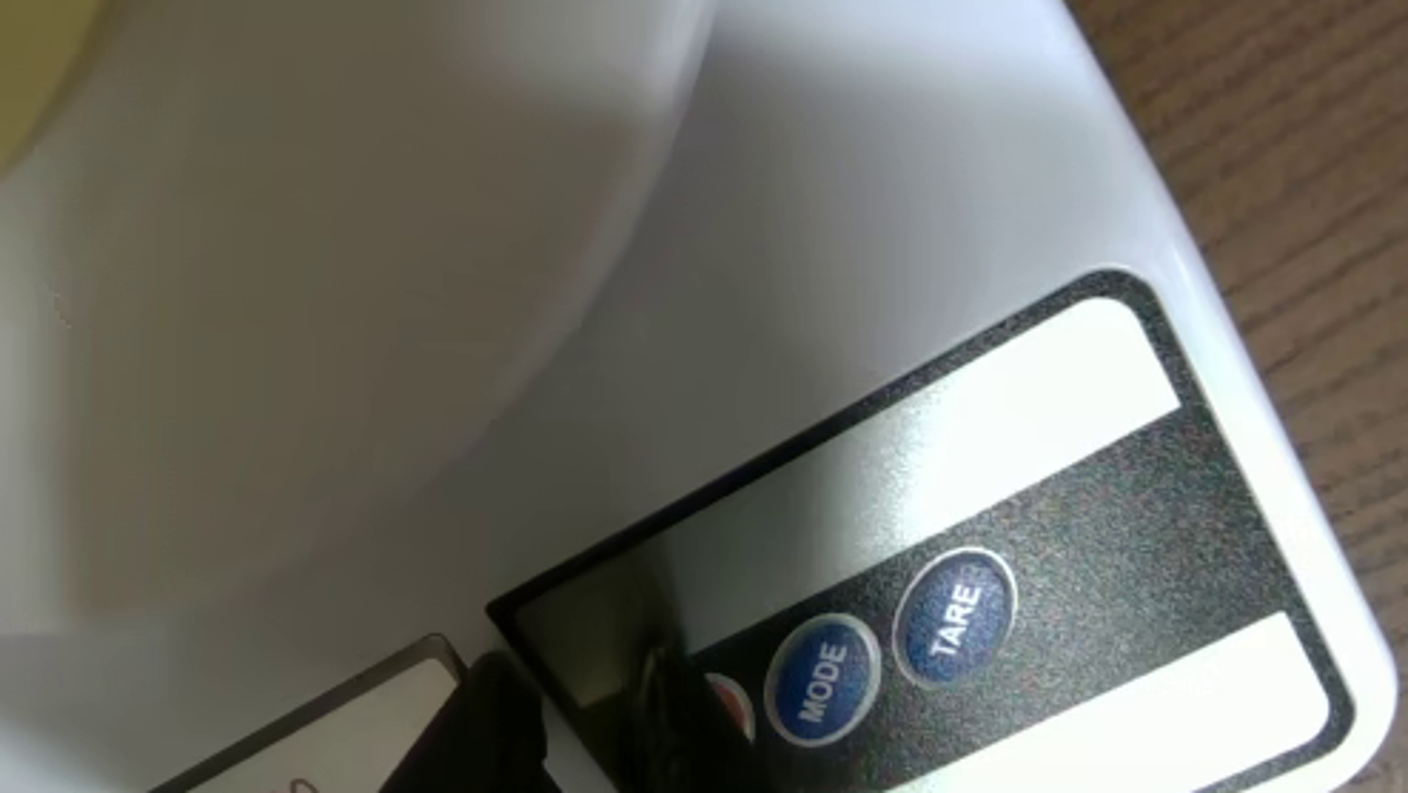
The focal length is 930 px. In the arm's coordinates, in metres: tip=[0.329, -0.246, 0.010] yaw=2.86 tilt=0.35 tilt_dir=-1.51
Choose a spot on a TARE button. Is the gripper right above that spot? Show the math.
TARE button: pixel (959, 617)
Spot straight below the gripper: (578, 714)
Offset right in the picture ~ 0.037 m
Offset up in the picture ~ 0.013 m
Picture right, in the arm's axes = (cos(yaw), sin(yaw)) = (cos(2.86), sin(2.86)) = (-0.961, 0.278)
Picture up, in the arm's axes = (-sin(yaw), cos(yaw)) = (-0.278, -0.961)
Move = offset right * picture right + offset up * picture up = 0.037 * (-0.961, 0.278) + 0.013 * (-0.278, -0.961) = (-0.039, -0.002) m
Target = tip + move = (0.329, -0.246) + (-0.039, -0.002) = (0.290, -0.248) m
Length of the move = sqrt((-0.039)**2 + (-0.002)**2) = 0.039 m
Lined up (within 0.02 m)? 0.039 >= 0.02, so no
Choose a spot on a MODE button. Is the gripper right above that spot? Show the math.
MODE button: pixel (822, 680)
Spot straight below the gripper: (578, 714)
Offset right in the picture ~ 0.025 m
Offset up in the picture ~ 0.005 m
Picture right, in the arm's axes = (cos(yaw), sin(yaw)) = (cos(2.86), sin(2.86)) = (-0.961, 0.278)
Picture up, in the arm's axes = (-sin(yaw), cos(yaw)) = (-0.278, -0.961)
Move = offset right * picture right + offset up * picture up = 0.025 * (-0.961, 0.278) + 0.005 * (-0.278, -0.961) = (-0.025, 0.002) m
Target = tip + move = (0.329, -0.246) + (-0.025, 0.002) = (0.304, -0.244) m
Length of the move = sqrt((-0.025)**2 + 0.002**2) = 0.025 m
Lined up (within 0.02 m)? 0.025 >= 0.02, so no
